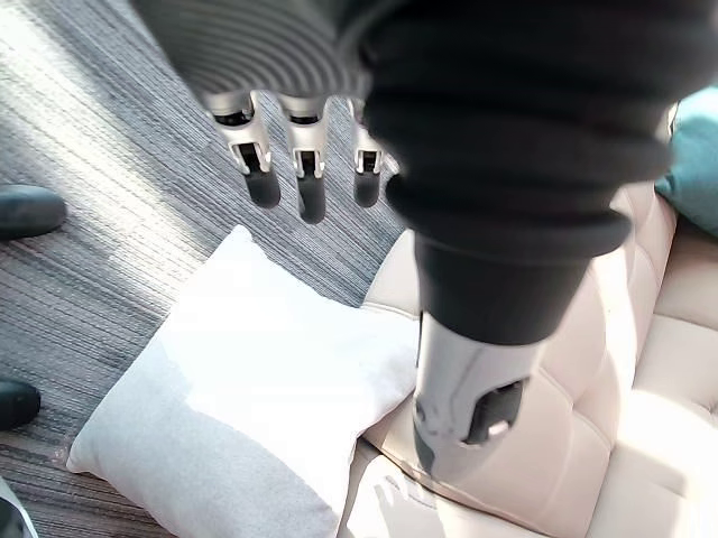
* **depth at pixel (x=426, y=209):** 6.2cm.
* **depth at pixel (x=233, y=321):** 51.3cm.
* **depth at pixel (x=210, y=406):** 43.7cm.
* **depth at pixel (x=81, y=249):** 47.8cm.
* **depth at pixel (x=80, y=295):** 47.5cm.
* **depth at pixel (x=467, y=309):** 6.9cm.
